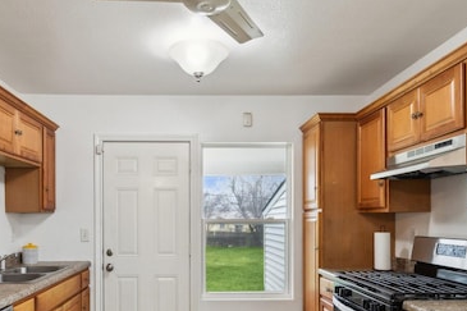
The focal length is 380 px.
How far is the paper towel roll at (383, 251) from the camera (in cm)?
296.3
